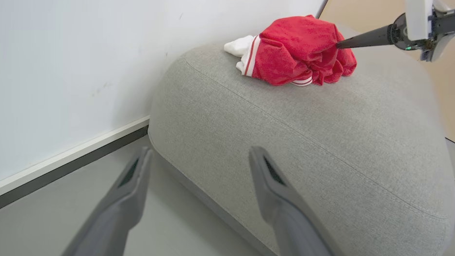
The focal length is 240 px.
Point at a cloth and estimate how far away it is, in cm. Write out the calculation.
Pixel: (293, 55)
Edge pixels: (286, 17), (292, 83)
Size in pixels = √((292 - 286)² + (83 - 17)²) = 66 px
Actual size ≈ 10.8 cm
Distance = focal length × actual size / size in pixels = 240 × 10.8 / 66 = 39.3 cm
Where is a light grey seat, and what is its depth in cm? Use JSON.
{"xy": [351, 136], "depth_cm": 35.7}
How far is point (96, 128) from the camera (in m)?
0.572
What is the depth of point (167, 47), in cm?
60.4
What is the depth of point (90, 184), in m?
0.575
